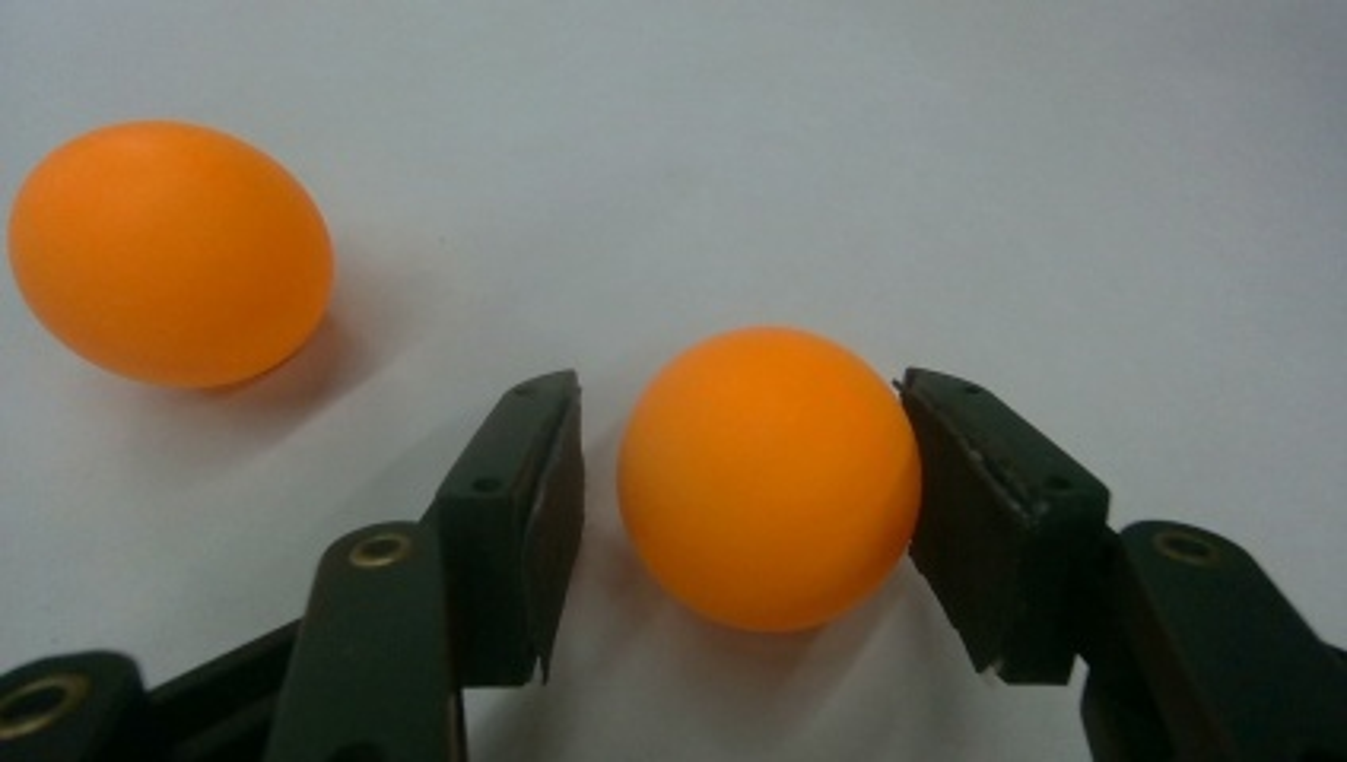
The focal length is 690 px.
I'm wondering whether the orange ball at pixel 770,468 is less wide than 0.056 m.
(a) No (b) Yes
b
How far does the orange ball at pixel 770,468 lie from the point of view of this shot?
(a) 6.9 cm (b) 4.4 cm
a
